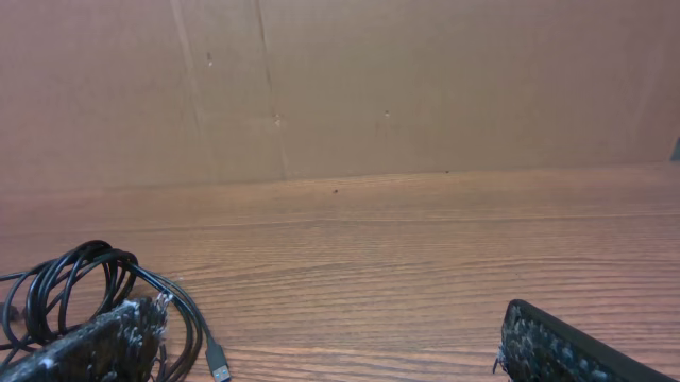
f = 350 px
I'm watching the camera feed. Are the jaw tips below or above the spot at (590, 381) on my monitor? Above.
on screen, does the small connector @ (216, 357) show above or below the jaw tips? Below.
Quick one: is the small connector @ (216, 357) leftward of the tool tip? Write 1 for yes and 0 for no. 1
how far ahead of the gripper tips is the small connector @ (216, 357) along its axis 14.0 cm.
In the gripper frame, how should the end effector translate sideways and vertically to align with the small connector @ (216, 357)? Left by 10.7 cm; down by 18.8 cm.
